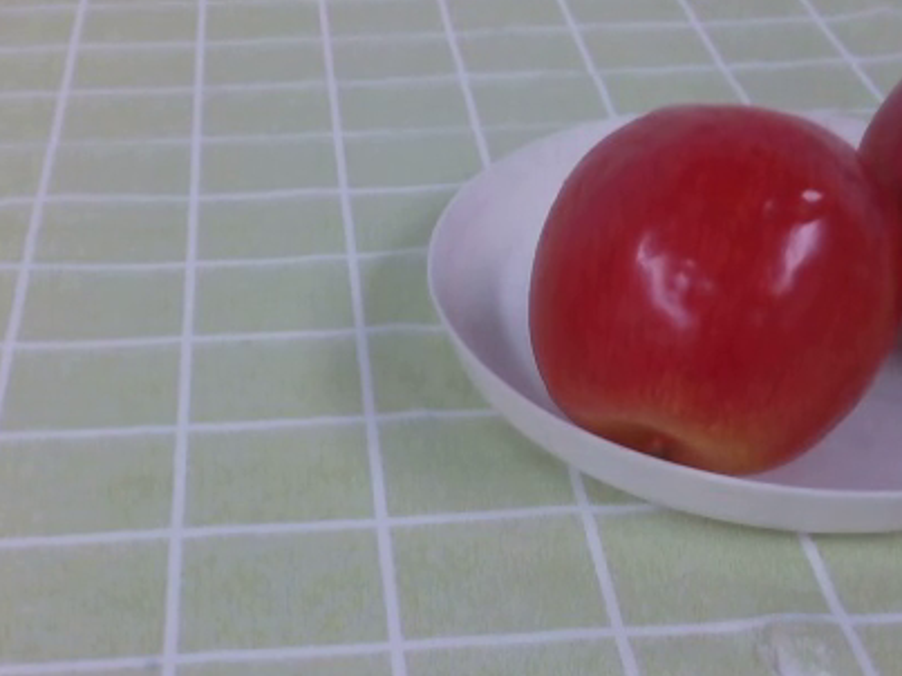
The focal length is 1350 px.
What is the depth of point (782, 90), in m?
0.48
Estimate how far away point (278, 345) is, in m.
0.37
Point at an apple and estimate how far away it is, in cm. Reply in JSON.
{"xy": [717, 294], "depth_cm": 27.7}
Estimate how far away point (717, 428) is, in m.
0.29
